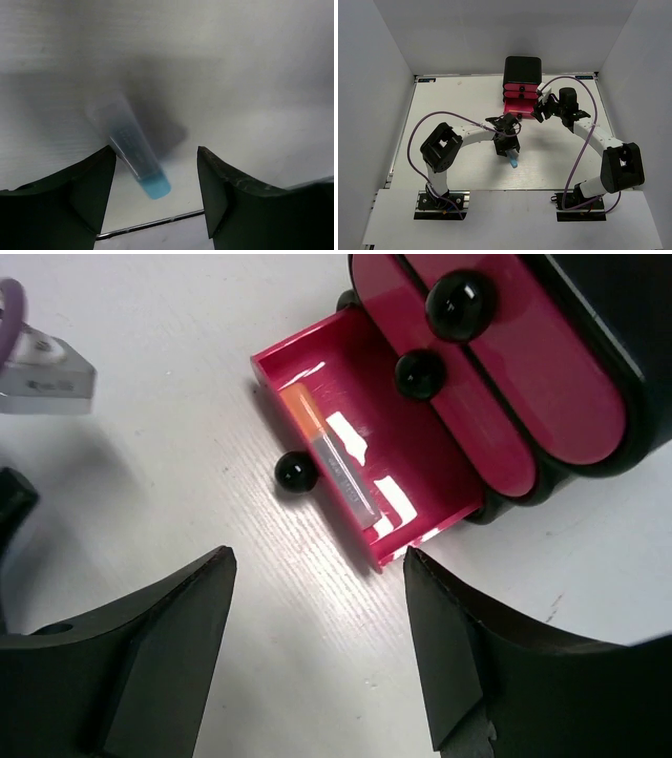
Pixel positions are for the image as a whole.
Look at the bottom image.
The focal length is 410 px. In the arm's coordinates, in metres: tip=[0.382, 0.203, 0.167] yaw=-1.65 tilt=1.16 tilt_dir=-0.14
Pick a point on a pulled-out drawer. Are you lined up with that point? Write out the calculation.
Pulled-out drawer: at (296, 346)
Where the gripper would land if lowered vertically: (297, 590)
Gap right in the image ≈ -0.009 m
Gap up in the image ≈ 0.172 m
Image right, in the arm's axes = (cos(yaw), sin(yaw)) = (cos(-1.65), sin(-1.65)) = (-0.079, -0.997)
Image up, in the arm's axes = (-sin(yaw), cos(yaw)) = (0.997, -0.079)
Move = gap right × image right + gap up × image up = -0.009 × (-0.079, -0.997) + 0.172 × (0.997, -0.079) = (0.172, -0.005) m
New position = tip + move = (0.382, 0.203) + (0.172, -0.005) = (0.554, 0.198) m
Distance to move = √(0.172² + (-0.005)²) = 0.172 m
Lined up (within 0.02 m)? 0.172 ≥ 0.02, so no
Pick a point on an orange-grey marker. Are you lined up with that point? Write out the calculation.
Orange-grey marker: at (331, 454)
Where the gripper would land if lowered vertically: (297, 590)
Gap right in the image ≈ 0.019 m
Gap up in the image ≈ 0.094 m
Image right, in the arm's axes = (cos(yaw), sin(yaw)) = (cos(-1.65), sin(-1.65)) = (-0.079, -0.997)
Image up, in the arm's axes = (-sin(yaw), cos(yaw)) = (0.997, -0.079)
Move = gap right × image right + gap up × image up = 0.019 × (-0.079, -0.997) + 0.094 × (0.997, -0.079) = (0.092, -0.026) m
New position = tip + move = (0.382, 0.203) + (0.092, -0.026) = (0.474, 0.177) m
Distance to move = √(0.092² + (-0.026)²) = 0.096 m
Lined up (within 0.02 m)? 0.096 ≥ 0.02, so no
